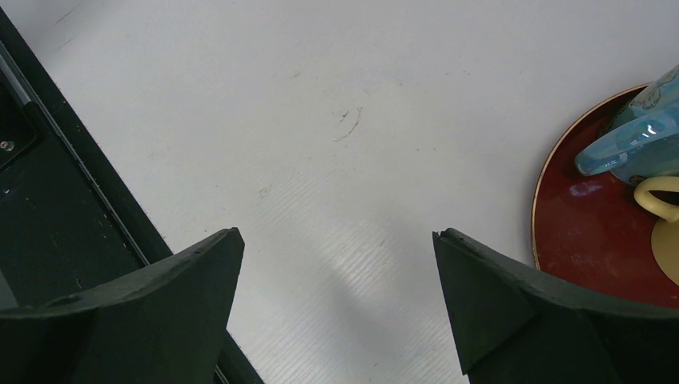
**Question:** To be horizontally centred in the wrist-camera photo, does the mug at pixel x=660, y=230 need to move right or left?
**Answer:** Left.

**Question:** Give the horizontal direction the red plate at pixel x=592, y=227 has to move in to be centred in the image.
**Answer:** Left.

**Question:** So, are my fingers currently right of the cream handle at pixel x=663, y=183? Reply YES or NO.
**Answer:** NO.

